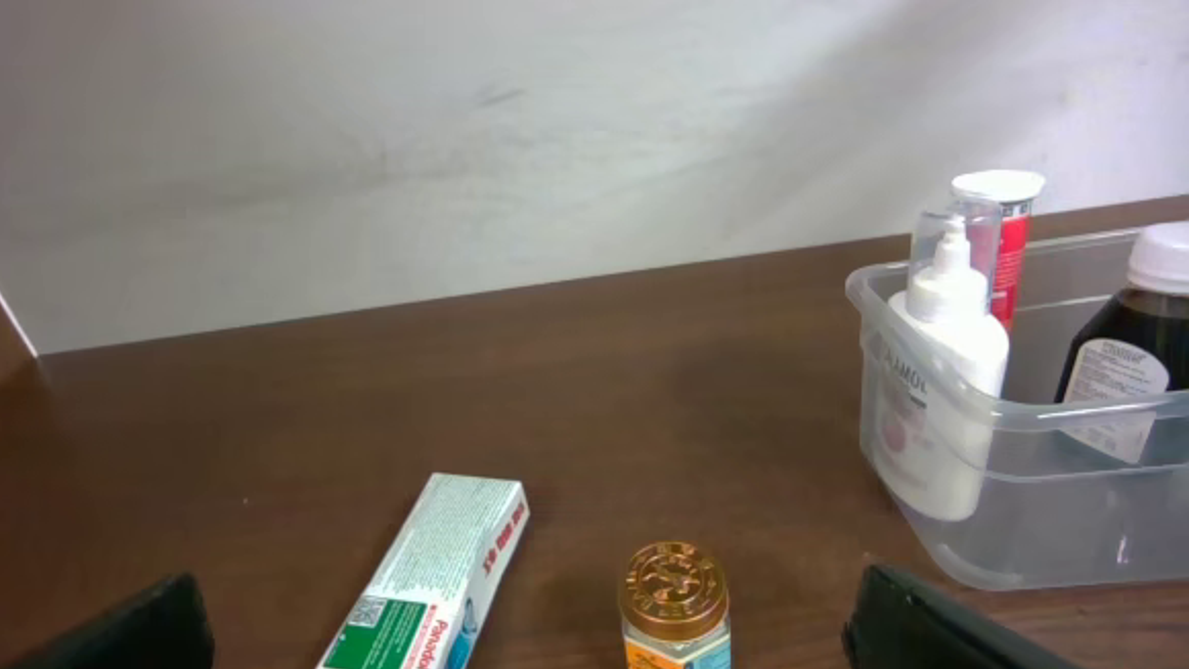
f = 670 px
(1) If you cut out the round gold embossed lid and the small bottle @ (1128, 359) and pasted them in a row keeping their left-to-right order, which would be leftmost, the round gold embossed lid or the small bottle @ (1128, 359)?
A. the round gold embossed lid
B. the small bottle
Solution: A
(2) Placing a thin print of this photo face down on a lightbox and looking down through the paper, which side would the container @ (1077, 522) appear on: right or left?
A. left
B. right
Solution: A
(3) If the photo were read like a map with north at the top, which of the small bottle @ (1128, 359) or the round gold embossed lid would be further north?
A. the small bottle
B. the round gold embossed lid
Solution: A
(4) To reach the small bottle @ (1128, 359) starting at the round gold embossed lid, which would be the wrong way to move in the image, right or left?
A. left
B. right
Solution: A
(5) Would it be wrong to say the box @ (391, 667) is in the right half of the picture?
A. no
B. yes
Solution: B
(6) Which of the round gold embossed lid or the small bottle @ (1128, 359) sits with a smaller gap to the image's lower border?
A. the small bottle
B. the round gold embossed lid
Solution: B
